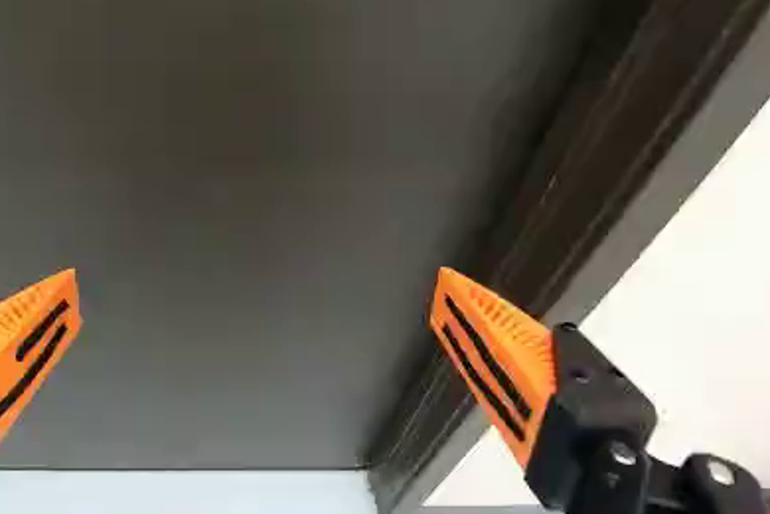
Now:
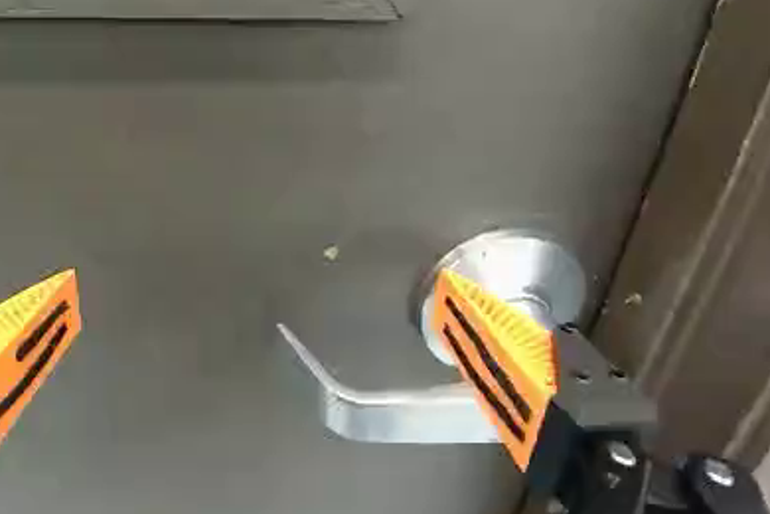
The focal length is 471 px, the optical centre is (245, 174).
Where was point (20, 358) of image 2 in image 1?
on the gripper
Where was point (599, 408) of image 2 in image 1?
on the gripper
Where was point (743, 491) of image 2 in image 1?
on the gripper
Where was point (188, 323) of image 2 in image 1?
out of view
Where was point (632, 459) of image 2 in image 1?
on the gripper
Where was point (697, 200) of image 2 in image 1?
out of view
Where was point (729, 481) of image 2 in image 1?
on the gripper
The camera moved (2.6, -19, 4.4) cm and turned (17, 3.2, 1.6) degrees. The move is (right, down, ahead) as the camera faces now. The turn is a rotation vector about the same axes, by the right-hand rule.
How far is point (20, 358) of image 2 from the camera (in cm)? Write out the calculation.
In image 1: it moves with the camera, so can't triangulate
Estimated depth ≈ 14.6 cm
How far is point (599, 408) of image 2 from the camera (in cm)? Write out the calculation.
In image 1: it moves with the camera, so can't triangulate
Estimated depth ≈ 11.2 cm
